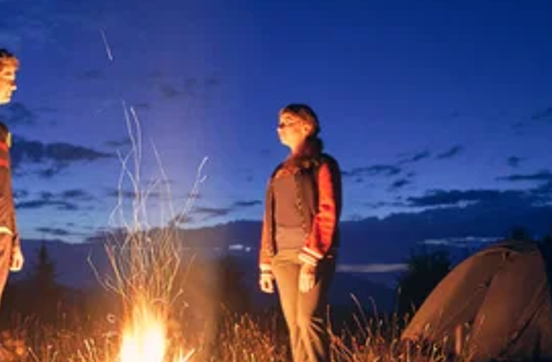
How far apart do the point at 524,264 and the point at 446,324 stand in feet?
4.10

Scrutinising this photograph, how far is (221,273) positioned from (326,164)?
32851 millimetres

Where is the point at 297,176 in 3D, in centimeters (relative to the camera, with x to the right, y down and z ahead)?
(16, -4, 656)

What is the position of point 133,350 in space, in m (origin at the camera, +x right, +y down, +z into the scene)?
(-1.37, 1.63, 7.23)

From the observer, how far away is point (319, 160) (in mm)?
6548

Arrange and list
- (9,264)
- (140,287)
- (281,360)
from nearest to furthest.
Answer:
(9,264) < (140,287) < (281,360)

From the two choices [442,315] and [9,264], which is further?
[442,315]

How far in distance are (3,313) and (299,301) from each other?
100ft

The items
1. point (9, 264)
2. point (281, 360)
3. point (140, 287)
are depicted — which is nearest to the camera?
point (9, 264)

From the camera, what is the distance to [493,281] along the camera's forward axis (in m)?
10.4

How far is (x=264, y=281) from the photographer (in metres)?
6.90

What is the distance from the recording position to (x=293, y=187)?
6611mm

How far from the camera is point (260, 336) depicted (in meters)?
9.36

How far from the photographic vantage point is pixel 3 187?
592 cm

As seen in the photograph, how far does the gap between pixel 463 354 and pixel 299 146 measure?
4200 millimetres

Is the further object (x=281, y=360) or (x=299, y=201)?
(x=281, y=360)

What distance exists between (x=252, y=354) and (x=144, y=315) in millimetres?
1603

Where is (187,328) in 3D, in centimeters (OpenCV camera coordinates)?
(-158, 257, 1328)

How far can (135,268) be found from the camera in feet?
24.6

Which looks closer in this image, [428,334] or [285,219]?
[285,219]

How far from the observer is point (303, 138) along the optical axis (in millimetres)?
6703

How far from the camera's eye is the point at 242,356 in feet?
31.4

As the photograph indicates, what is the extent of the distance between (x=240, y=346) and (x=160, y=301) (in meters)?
2.76
